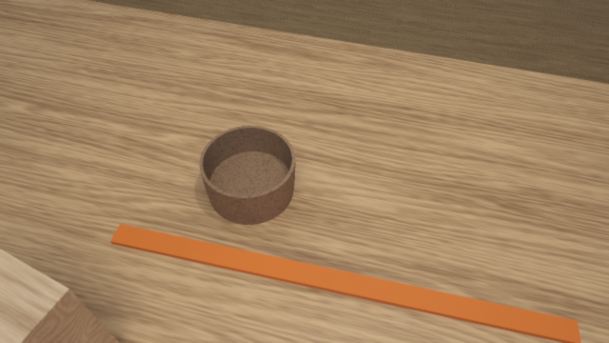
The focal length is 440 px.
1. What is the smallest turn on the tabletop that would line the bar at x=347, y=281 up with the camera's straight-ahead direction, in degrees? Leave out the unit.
78
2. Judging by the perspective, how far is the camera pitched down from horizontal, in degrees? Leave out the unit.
51
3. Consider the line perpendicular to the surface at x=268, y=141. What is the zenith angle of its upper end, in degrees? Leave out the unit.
89
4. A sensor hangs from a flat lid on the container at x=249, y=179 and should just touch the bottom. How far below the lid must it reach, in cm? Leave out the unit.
2.0
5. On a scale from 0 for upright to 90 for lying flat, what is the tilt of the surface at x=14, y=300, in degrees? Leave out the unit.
90
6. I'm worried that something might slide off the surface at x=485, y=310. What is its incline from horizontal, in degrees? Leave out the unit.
0
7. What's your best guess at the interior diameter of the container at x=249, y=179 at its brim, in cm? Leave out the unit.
4.9
